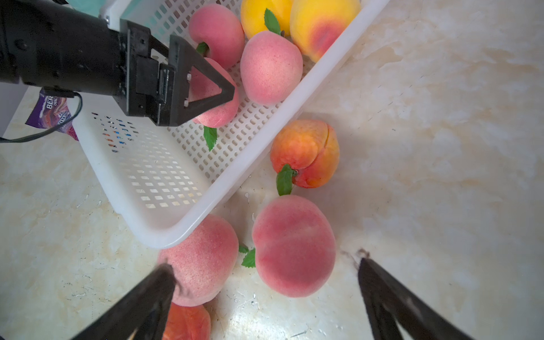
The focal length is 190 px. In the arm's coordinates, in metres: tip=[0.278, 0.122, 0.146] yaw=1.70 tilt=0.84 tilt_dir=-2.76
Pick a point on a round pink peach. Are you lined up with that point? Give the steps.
Round pink peach: at (294, 247)
Spot straight below the gripper: (289, 259)
Gap right in the picture ≈ 0.005 m
Gap up in the picture ≈ 0.009 m
Picture right, in the arm's axes = (cos(yaw), sin(yaw)) = (cos(1.70), sin(1.70)) = (-0.129, 0.992)
Picture up, in the arm's axes = (-sin(yaw), cos(yaw)) = (-0.992, -0.129)
Move = gap right · picture right + gap up · picture up = 0.005 · (-0.129, 0.992) + 0.009 · (-0.992, -0.129) = (-0.010, 0.004) m
Target = tip + move = (0.278, 0.122) + (-0.010, 0.004) = (0.268, 0.126) m
Distance to move = √((-0.010)² + 0.004²) = 0.011 m
Lined up (within 0.02 m)? 0.011 < 0.02, so yes
